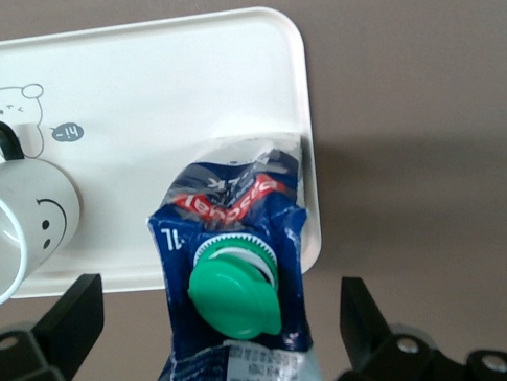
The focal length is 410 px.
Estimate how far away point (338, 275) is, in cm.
34.5
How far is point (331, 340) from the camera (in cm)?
35.4
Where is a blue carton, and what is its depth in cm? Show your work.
Pixel: (239, 223)
Edge pixels: (161, 266), (300, 261)
Span in pixels = √((300 - 161)² + (266 - 261)²) = 139 px
Real span ≈ 5.1 cm
Distance from the camera = focal length · real span / span in pixels = 410 · 5.1 / 139 = 15.0 cm
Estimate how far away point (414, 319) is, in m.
0.34
